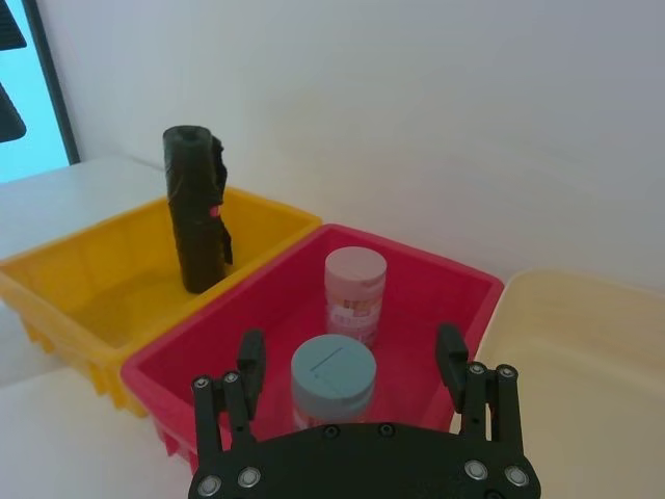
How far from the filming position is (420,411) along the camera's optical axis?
309mm

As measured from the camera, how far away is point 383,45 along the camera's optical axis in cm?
38.5

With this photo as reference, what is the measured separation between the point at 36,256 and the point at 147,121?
0.383 meters

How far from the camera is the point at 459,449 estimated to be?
104 mm

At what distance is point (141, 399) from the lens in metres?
0.228

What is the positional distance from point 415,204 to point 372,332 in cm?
16.7

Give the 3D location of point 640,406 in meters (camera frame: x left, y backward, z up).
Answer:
(-0.240, -0.317, -0.123)

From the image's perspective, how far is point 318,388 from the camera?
0.222 metres

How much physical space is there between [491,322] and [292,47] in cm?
35.6

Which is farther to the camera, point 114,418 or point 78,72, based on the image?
point 78,72

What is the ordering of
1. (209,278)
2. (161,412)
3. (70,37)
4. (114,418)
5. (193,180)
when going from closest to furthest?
(161,412), (114,418), (193,180), (209,278), (70,37)

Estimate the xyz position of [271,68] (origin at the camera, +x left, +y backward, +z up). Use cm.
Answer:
(7.4, -47.8, 21.4)

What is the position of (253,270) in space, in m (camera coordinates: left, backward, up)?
(0.067, -0.336, -0.017)

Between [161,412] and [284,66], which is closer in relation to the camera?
[161,412]

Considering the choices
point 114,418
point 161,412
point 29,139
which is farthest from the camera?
point 29,139

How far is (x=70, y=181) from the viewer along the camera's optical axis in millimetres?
623

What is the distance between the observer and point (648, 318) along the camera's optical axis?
31.7 centimetres

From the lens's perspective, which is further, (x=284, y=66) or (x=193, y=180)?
(x=284, y=66)

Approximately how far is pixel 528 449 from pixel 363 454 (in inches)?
9.53

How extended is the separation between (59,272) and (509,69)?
426 millimetres

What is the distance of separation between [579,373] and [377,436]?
0.310 m

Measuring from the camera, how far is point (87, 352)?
10.07 inches

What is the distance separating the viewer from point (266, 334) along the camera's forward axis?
357 millimetres
